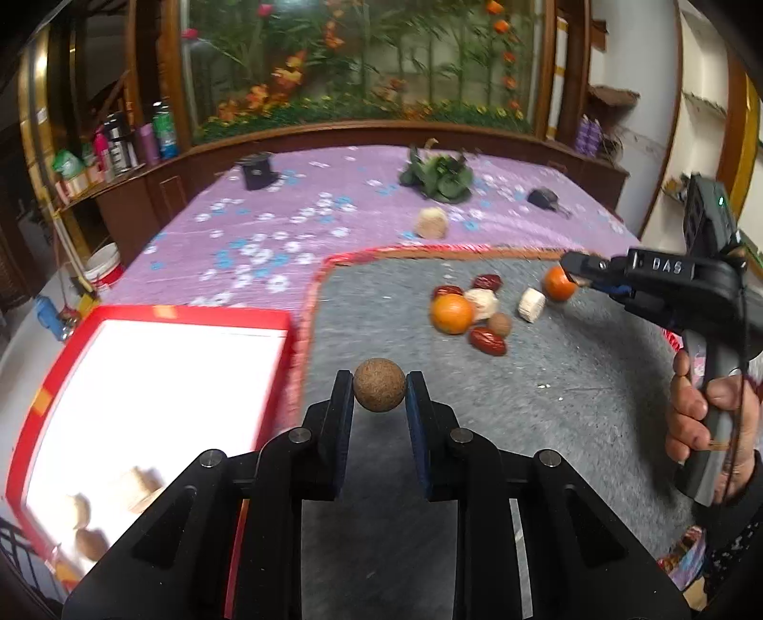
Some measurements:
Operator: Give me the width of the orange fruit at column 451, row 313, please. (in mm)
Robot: Around 33 mm
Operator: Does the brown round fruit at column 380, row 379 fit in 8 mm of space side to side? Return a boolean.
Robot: False
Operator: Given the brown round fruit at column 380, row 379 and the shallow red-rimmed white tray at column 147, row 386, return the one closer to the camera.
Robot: The brown round fruit
